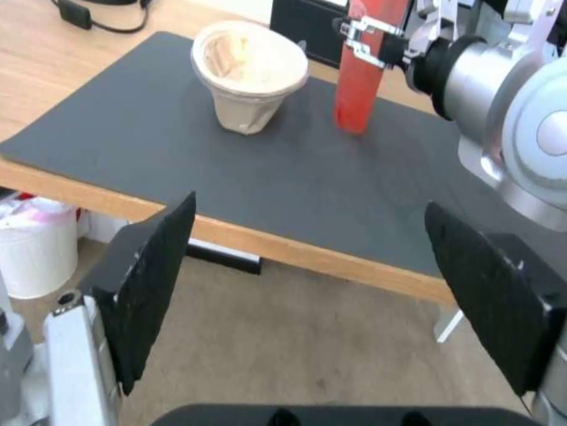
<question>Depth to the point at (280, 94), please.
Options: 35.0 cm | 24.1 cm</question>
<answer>35.0 cm</answer>
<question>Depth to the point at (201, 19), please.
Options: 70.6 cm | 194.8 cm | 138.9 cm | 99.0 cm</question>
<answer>70.6 cm</answer>
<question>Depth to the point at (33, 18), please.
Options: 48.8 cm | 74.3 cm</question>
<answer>48.8 cm</answer>
